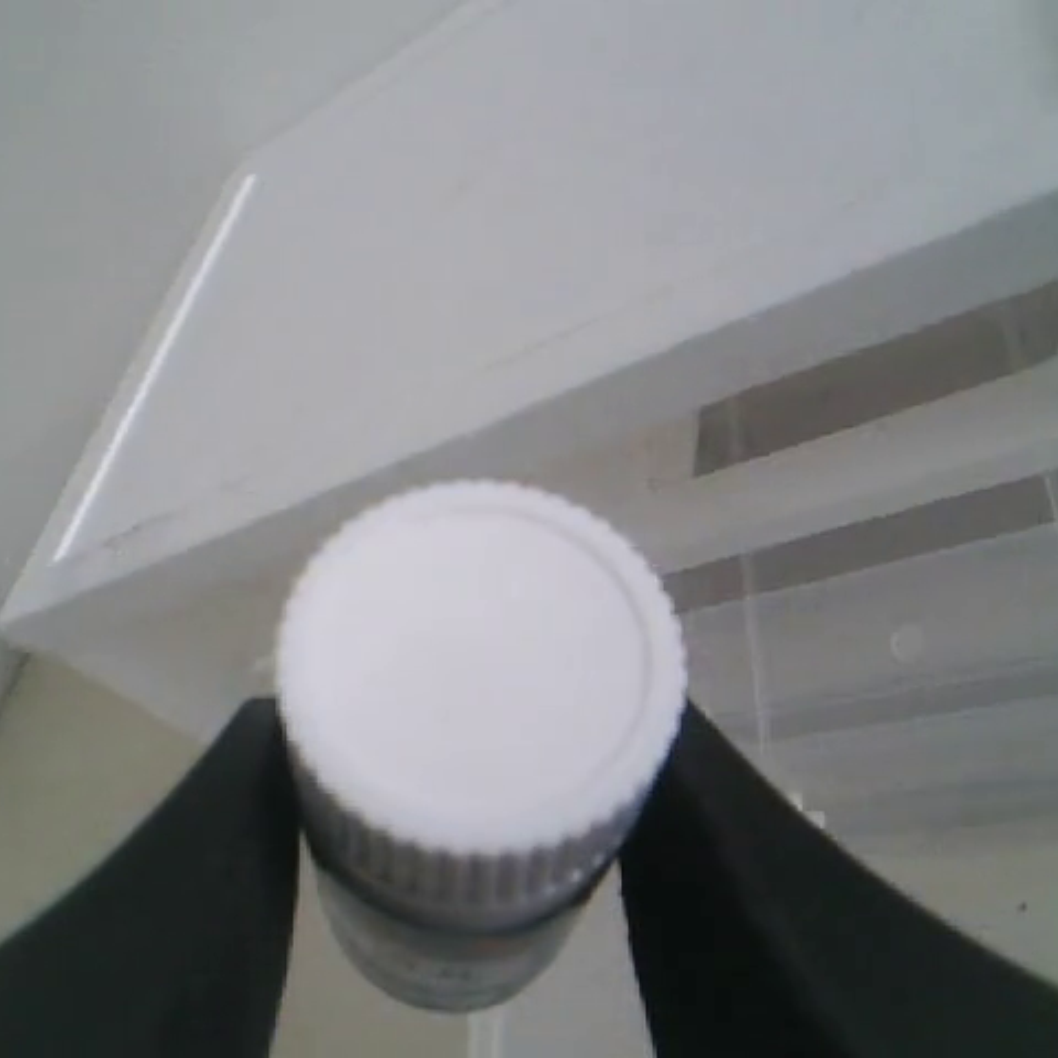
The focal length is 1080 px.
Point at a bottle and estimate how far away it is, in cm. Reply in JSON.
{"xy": [479, 644], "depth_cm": 10.0}
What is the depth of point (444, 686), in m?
0.10
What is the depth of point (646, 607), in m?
0.10
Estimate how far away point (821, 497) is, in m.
0.27
